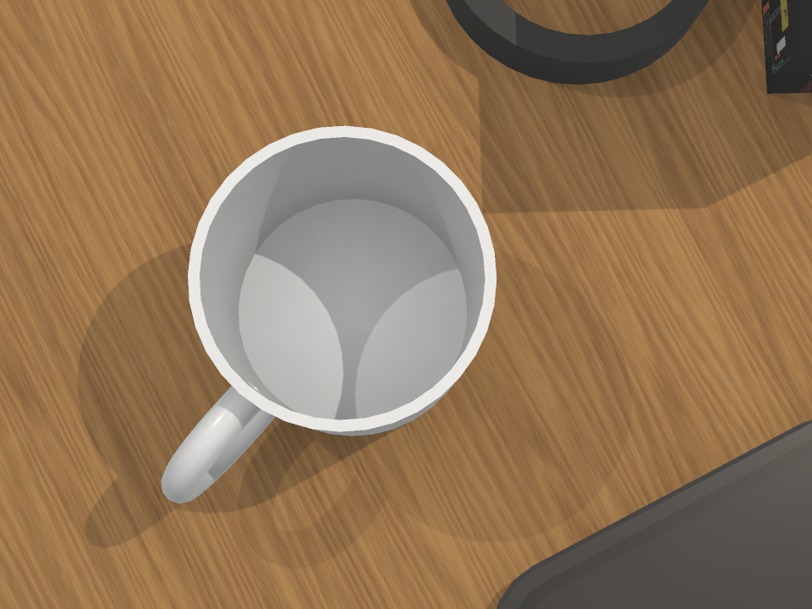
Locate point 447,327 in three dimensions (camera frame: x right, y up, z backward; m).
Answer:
(0.013, -0.007, -0.412)

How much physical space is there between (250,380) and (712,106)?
0.181 meters

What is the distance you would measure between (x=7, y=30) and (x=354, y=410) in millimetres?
171

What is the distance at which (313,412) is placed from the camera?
0.408 meters

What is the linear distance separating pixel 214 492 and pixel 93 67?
14.6 cm

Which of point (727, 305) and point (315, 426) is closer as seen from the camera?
point (315, 426)

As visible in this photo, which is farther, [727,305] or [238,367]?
[727,305]

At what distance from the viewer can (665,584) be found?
40.4 cm

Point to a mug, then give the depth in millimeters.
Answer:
(332, 293), 413 millimeters

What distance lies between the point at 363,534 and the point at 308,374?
54mm

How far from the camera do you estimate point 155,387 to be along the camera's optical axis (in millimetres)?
413

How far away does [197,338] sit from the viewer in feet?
1.360

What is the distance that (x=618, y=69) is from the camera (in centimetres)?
41.4

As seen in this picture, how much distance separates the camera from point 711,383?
41.4 cm

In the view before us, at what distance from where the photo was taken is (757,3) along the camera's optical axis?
429mm

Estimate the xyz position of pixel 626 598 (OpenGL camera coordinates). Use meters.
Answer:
(0.069, -0.092, -0.403)

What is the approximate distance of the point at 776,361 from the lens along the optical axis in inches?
16.35

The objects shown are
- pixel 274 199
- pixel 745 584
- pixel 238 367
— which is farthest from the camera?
pixel 745 584
